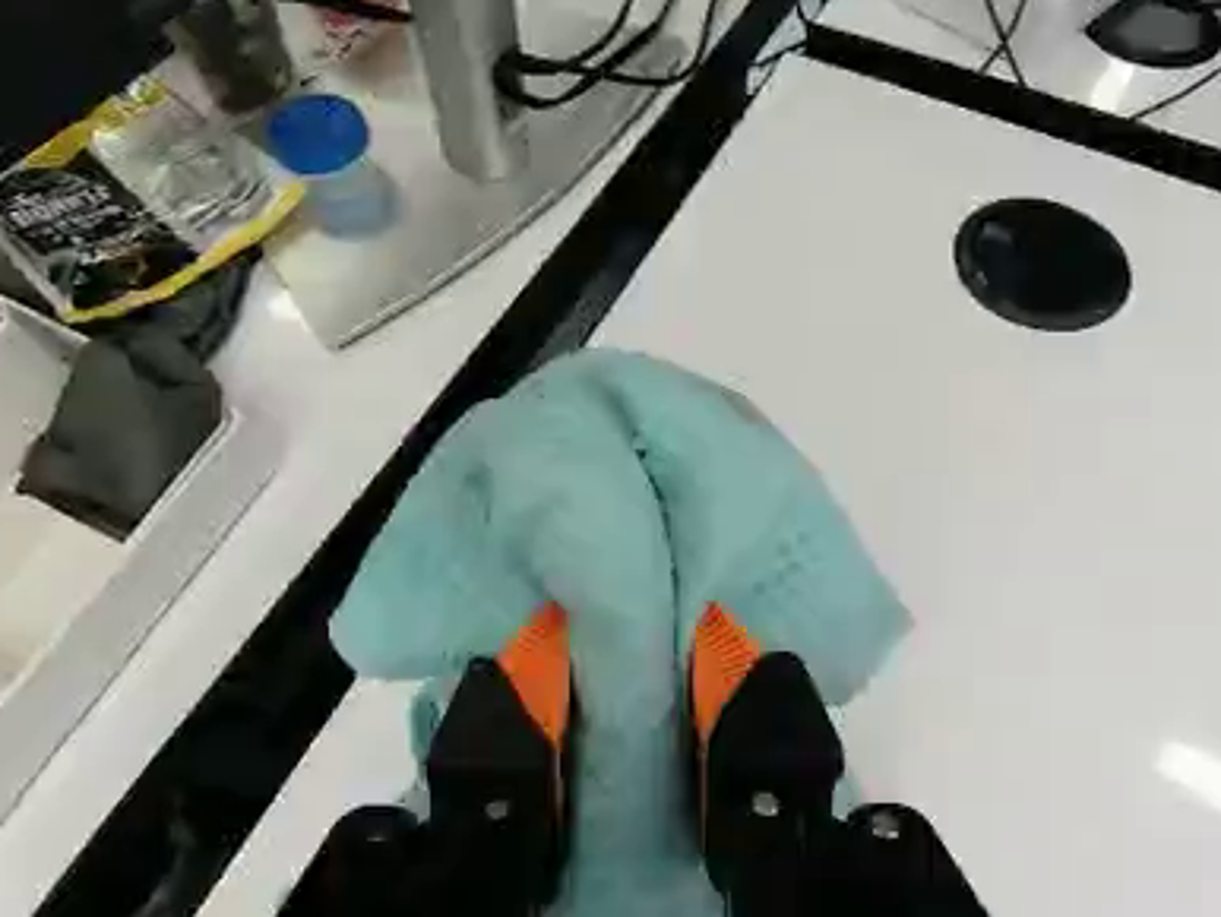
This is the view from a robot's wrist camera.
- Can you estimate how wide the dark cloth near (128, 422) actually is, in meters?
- The width of the dark cloth near (128, 422) is 0.067 m.
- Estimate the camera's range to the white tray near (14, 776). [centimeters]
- The camera is separated from the white tray near (14, 776) by 30.8 cm.
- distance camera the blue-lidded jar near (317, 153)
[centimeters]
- The blue-lidded jar near (317, 153) appears at a camera distance of 42.4 cm.
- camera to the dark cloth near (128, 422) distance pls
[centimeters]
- The depth of the dark cloth near (128, 422) is 33.4 cm.
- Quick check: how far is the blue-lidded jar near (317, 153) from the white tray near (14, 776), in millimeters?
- The straight-line distance between the blue-lidded jar near (317, 153) and the white tray near (14, 776) is 341 mm.
